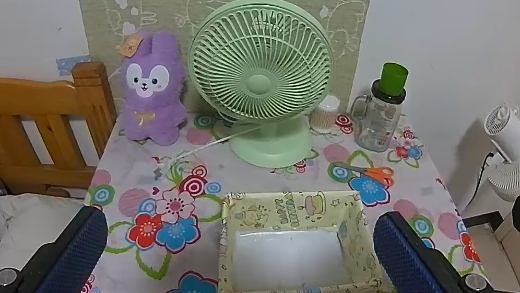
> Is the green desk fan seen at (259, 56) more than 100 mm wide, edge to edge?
yes
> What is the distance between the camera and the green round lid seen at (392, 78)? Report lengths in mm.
~546 mm
